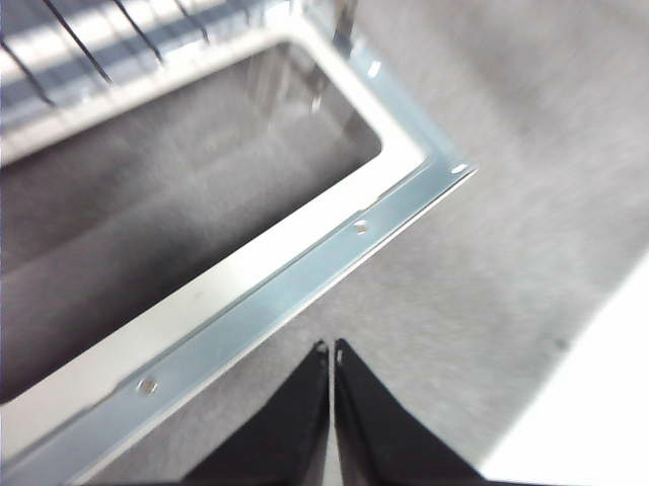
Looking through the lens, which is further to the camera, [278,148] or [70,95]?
[278,148]

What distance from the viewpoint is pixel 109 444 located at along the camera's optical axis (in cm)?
16.9

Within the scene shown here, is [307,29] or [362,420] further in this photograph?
[307,29]

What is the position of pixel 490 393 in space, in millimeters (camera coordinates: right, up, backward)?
(93, -88, -272)

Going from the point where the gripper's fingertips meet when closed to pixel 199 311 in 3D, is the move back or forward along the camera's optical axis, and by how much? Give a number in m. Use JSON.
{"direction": "forward", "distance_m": 0.074}

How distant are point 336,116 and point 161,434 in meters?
0.213

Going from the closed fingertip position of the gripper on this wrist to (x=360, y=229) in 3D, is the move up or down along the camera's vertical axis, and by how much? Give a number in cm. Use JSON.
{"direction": "up", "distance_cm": 3.7}

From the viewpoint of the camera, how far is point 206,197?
0.852ft

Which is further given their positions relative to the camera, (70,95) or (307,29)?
(307,29)

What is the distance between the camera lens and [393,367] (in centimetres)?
26.0

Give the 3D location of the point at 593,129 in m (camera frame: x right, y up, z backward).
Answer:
(0.216, 0.095, -0.383)

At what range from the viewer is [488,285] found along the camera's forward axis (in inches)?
11.73

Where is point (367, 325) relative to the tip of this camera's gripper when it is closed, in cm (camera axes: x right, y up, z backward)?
(1.9, -1.8, -14.1)

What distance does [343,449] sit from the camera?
0.097m

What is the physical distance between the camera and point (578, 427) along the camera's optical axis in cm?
28.0

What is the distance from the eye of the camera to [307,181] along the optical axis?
0.284m

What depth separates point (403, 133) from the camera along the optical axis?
266 mm

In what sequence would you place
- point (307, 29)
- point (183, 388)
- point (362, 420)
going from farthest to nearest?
point (307, 29) → point (183, 388) → point (362, 420)

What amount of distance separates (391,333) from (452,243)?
0.252 ft

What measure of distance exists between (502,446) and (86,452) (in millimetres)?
212

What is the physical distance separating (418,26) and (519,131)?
11.4cm

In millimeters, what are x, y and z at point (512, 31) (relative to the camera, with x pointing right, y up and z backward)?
(154, 181, -395)

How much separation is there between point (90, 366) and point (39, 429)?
27 mm

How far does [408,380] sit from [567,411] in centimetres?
10.6

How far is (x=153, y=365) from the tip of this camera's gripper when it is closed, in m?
0.096

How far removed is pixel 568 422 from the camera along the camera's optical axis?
279mm

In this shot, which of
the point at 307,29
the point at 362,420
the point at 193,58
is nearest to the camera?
the point at 362,420
